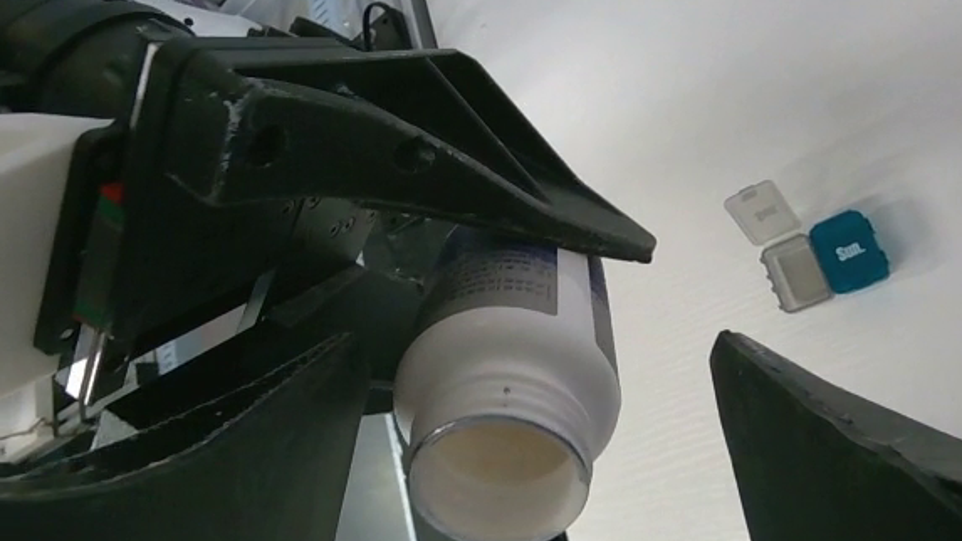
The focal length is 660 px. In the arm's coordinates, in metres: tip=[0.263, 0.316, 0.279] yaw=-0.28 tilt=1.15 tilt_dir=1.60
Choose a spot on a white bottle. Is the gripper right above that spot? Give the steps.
White bottle: pixel (506, 380)
Where the gripper would land: (539, 345)
Offset right in the image ≈ 0.009 m, after correcting for the viewing angle (in raw pixels, the point is left of the landing spot)
Offset up in the image ≈ -0.008 m
Image right, in the arm's axes = (cos(yaw), sin(yaw)) = (cos(-0.28), sin(-0.28)) = (0.961, -0.276)
Image up, in the arm's axes = (-sin(yaw), cos(yaw)) = (0.276, 0.961)
Move = offset right × image right + offset up × image up = 0.009 × (0.961, -0.276) + (-0.008) × (0.276, 0.961) = (0.006, -0.010) m
New position = tip + move = (0.263, 0.316) + (0.006, -0.010) = (0.269, 0.306) m
Length of the move = √(0.006² + (-0.010)²) = 0.012 m
Lined up (within 0.02 m)? 0.012 < 0.02, so yes
